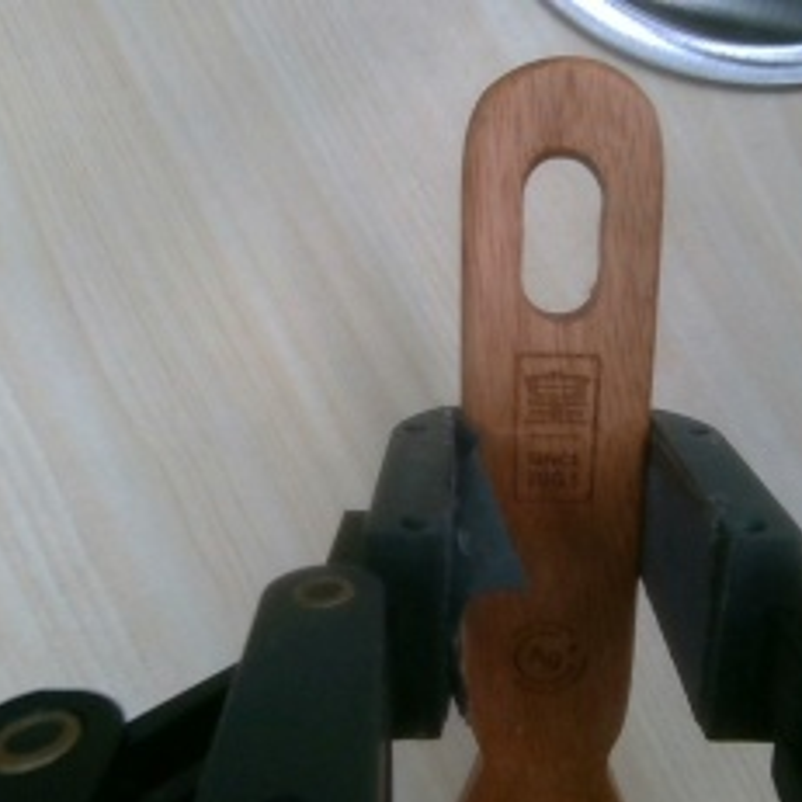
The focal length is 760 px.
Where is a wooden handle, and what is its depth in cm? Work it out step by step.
Location: (557, 369)
Edges: (483, 445), (643, 447)
Size in pixels = √((643 - 483)² + (447 - 445)²) = 160 px
Actual size ≈ 2.0 cm
Depth = focal length · actual size / size in pixels = 760 · 2.0 / 160 = 9.5 cm
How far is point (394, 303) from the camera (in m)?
0.176
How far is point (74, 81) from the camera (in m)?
0.179
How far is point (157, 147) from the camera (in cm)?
17.8
